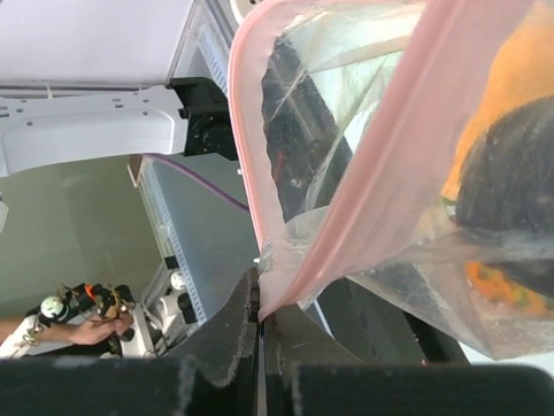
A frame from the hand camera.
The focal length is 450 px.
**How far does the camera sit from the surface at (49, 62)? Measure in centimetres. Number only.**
73

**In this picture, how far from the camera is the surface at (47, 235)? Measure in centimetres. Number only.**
169

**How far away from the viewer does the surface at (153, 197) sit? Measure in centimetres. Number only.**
101

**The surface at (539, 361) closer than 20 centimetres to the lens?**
No

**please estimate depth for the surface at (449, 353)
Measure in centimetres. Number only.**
43

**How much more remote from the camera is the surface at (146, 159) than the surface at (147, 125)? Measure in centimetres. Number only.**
55

